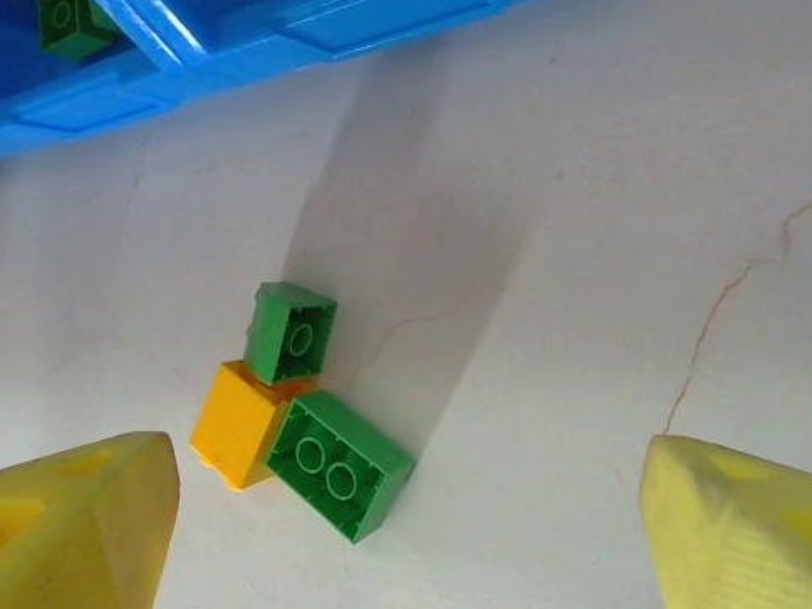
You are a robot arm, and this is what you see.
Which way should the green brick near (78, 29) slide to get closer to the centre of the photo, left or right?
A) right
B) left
A
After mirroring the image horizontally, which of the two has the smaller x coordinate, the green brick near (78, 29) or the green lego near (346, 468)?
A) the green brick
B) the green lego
B
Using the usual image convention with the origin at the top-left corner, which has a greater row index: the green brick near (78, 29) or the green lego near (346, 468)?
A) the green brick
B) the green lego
B
